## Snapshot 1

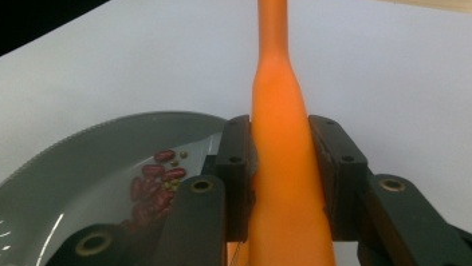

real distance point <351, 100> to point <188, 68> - 16.1 centimetres
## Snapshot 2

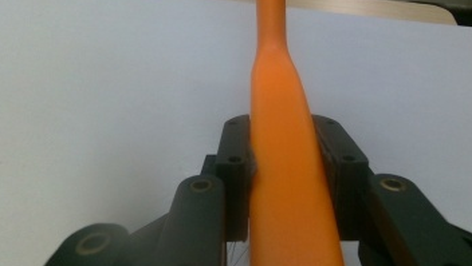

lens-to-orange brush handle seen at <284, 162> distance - 8.8 centimetres
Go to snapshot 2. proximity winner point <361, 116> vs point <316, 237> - point <316, 237>
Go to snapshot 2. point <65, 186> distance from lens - 17.4 centimetres
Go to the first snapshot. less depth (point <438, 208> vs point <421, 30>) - point <438, 208>
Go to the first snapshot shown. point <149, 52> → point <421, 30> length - 28.7 centimetres
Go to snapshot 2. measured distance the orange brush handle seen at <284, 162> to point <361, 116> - 13.9 centimetres
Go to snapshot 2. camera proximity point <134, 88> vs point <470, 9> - point <134, 88>
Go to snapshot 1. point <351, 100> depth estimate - 22.6 centimetres
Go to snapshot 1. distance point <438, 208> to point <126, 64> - 30.7 centimetres
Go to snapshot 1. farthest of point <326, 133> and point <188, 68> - point <188, 68>
